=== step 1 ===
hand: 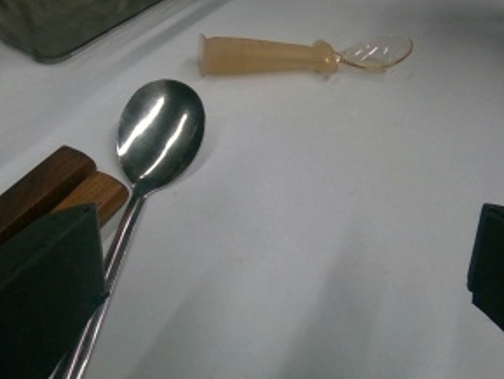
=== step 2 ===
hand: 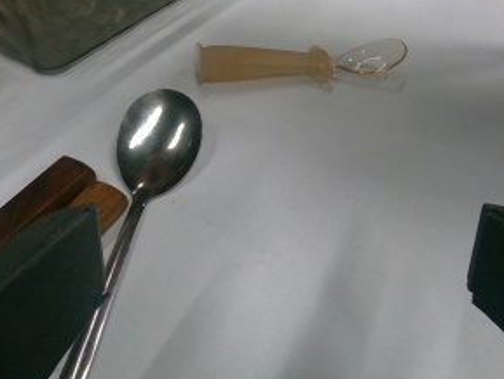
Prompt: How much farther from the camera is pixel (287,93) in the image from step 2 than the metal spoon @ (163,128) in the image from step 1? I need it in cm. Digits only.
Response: 5.8

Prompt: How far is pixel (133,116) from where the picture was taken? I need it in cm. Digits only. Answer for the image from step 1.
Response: 16.1

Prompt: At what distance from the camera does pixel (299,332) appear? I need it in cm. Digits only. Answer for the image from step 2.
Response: 13.2

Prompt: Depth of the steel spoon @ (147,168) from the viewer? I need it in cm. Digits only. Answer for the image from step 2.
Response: 15.9

